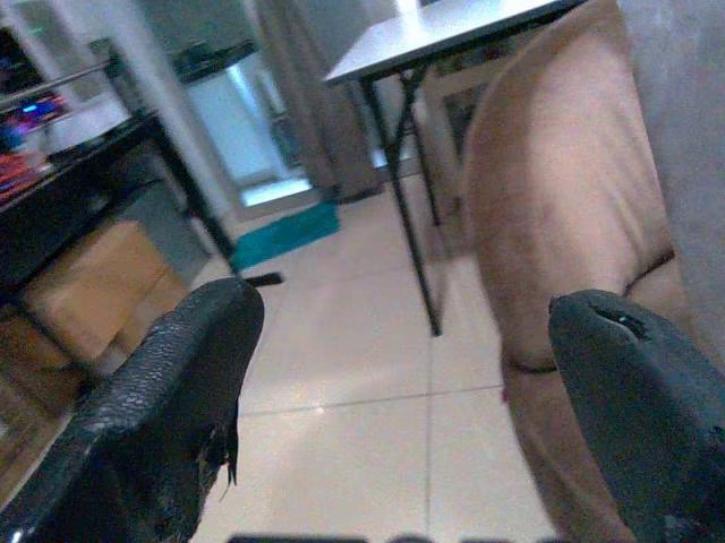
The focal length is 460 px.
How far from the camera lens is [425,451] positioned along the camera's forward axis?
94.7 centimetres

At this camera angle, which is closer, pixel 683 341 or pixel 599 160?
pixel 683 341

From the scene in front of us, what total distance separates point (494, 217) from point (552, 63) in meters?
0.236

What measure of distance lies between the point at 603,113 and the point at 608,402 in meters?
0.587

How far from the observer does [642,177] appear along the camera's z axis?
583 mm

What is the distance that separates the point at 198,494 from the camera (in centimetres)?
7.1

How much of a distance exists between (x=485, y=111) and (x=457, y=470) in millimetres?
668

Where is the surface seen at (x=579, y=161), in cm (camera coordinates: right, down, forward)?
(25.1, -12.9, 53.8)

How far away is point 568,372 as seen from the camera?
9.6cm

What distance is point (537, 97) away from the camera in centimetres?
55.1

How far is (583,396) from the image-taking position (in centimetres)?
8.9

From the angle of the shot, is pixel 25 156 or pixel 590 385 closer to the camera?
pixel 590 385

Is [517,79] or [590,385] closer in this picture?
[590,385]

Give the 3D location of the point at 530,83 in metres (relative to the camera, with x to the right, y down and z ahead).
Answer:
(0.205, -0.233, 0.569)

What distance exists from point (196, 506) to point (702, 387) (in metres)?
0.076

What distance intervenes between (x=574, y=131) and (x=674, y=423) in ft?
1.825

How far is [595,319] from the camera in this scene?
84mm

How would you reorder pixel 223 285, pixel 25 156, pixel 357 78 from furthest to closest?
pixel 25 156, pixel 357 78, pixel 223 285

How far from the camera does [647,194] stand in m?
0.590

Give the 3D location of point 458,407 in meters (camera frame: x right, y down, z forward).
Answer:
(0.203, 0.296, 1.003)

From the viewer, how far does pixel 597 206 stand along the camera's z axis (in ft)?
1.780

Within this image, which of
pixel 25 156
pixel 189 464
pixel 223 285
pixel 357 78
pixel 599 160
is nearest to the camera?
pixel 189 464
